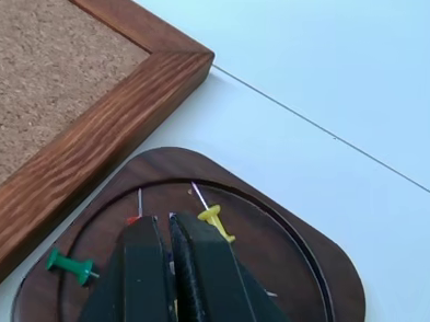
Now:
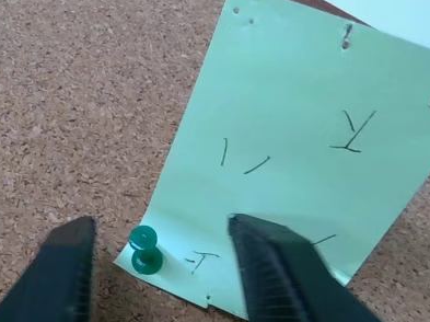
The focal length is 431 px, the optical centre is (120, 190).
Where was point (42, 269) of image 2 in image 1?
on the gripper
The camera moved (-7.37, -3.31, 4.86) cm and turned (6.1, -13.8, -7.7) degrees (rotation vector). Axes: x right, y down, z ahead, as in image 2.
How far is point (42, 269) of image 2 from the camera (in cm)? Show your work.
Same point in image 1: it moves with the camera, so can't triangulate
Depth ≈ 7.5 cm
